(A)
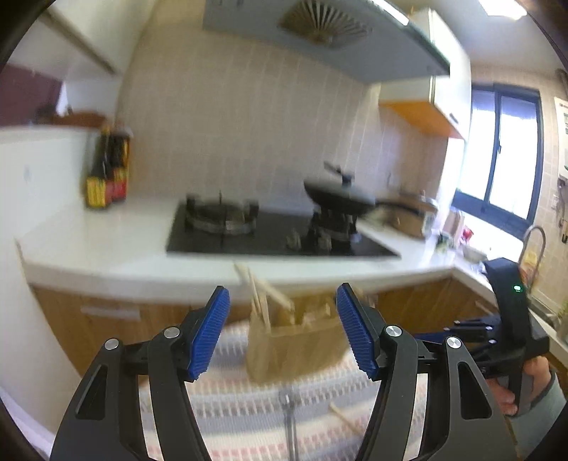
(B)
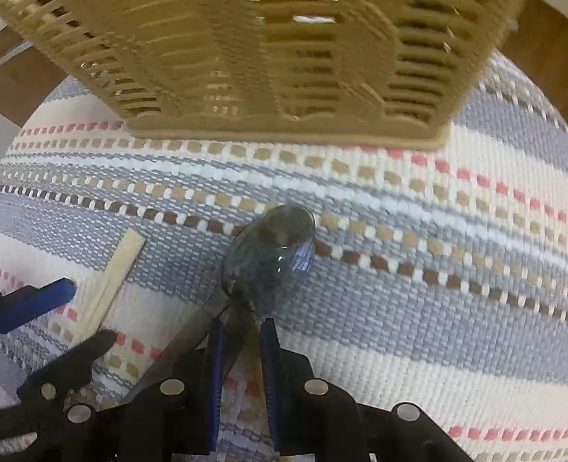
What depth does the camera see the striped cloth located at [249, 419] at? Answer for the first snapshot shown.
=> 0.234 meters
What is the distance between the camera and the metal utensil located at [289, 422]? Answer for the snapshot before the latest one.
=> 0.239 meters
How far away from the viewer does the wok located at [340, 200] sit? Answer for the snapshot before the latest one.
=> 0.686 meters
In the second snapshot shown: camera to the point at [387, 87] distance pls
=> 0.105 meters
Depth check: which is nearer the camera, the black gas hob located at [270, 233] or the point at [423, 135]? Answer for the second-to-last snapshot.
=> the black gas hob located at [270, 233]
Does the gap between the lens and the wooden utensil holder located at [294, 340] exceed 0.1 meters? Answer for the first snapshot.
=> yes
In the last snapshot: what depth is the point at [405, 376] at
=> 0.119 meters
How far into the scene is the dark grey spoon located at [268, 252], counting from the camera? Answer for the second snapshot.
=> 0.135 meters
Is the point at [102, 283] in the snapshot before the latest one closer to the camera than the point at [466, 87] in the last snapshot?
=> no
